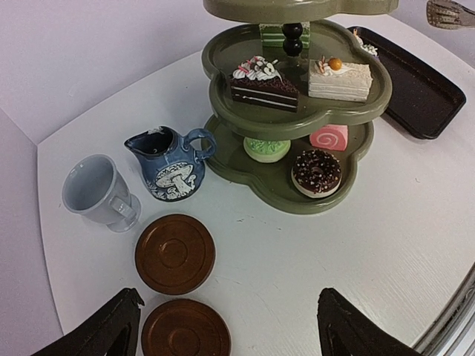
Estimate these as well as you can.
1. Which appears later when sweeping across the photo from left to right, the cup or the jug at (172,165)?
The jug.
2. If a cloth is pulled across the picture starting from the right edge, which gets covered first: the jug or the cup?
The jug.
